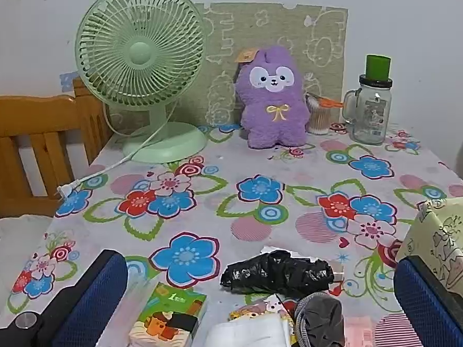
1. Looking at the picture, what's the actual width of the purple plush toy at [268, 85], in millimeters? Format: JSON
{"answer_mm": 123}
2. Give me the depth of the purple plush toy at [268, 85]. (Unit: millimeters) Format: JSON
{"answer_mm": 631}
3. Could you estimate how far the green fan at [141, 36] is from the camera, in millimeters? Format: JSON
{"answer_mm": 439}
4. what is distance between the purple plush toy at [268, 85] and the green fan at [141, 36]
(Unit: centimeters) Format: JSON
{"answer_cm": 27.9}
